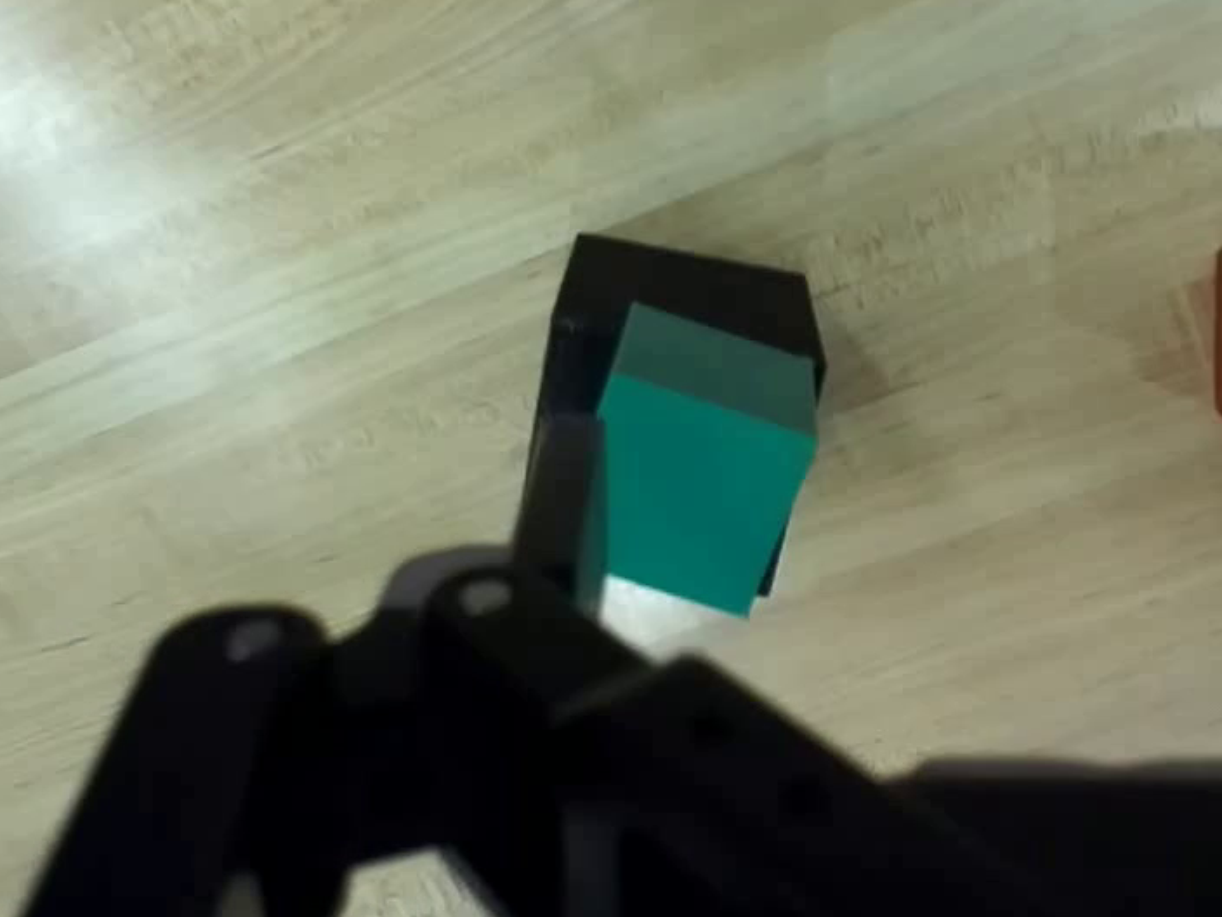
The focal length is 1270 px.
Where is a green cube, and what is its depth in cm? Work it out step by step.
Position in the image: (710, 393)
Edges: (654, 588), (736, 337)
Size in the image = √((736 − 654)² + (588 − 337)²) = 264 px
Real size ≈ 5.9 cm
Distance from the camera = focal length × real size / size in the image = 1270 × 5.9 / 264 = 28.4 cm
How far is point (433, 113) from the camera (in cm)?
34.9
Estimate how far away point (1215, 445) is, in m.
0.379
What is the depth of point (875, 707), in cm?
41.5
